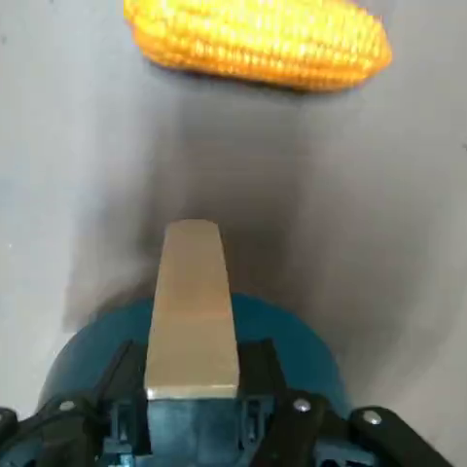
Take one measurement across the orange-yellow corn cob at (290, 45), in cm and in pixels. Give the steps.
Physical size ≈ 12.5 cm
Endpoints: (137, 45), (389, 45)
Apparent size = 389 - 137 = 252 px
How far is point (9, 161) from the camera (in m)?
0.227
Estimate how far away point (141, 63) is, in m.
0.209
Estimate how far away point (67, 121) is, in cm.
21.9
